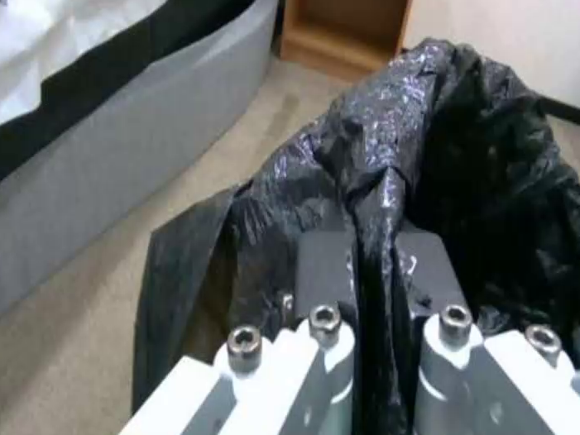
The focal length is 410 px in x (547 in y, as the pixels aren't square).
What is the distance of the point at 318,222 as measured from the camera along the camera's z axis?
13.1cm

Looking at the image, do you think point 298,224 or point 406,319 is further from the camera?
point 298,224

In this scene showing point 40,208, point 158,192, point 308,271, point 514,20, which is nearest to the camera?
point 308,271

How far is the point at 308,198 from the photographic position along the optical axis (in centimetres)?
13.8

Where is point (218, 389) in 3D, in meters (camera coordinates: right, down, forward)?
(-0.014, 0.025, 0.081)

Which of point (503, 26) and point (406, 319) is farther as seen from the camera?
point (503, 26)

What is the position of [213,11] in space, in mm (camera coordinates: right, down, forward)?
(-168, -344, 921)

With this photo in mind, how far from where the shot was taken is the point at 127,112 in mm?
691

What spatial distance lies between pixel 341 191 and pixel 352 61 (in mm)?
1306

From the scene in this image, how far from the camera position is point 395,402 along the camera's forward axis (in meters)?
0.10

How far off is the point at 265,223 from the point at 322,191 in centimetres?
2.1

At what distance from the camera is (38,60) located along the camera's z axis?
42.8 cm

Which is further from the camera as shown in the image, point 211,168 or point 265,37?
point 265,37

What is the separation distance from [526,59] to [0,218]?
1668mm

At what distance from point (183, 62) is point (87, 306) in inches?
15.10

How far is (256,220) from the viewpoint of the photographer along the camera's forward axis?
0.458ft

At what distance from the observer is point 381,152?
12.8cm

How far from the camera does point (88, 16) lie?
1.634 feet

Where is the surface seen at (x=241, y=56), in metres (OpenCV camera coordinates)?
(-0.116, -0.294, 1.001)

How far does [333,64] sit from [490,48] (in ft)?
2.13

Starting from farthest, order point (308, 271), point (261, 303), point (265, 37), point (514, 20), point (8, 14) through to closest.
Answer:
point (514, 20) > point (265, 37) > point (8, 14) > point (261, 303) > point (308, 271)

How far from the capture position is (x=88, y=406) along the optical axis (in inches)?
21.34

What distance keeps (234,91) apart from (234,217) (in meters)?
0.91
